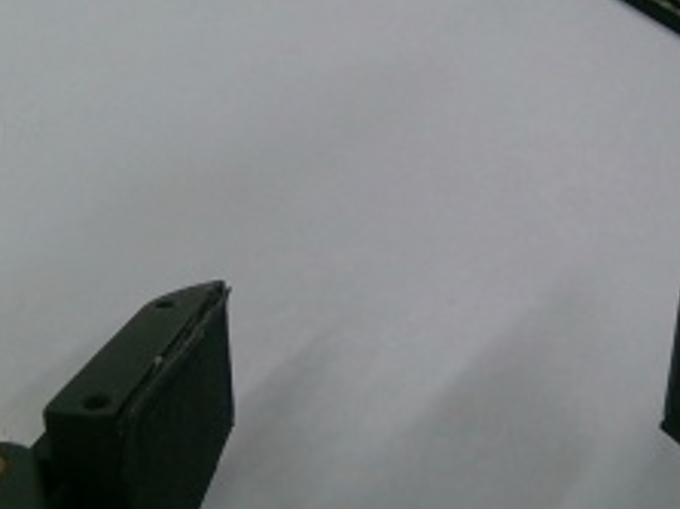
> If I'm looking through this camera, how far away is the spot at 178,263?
130mm
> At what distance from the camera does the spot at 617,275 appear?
127mm
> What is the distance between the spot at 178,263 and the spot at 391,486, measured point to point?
58mm
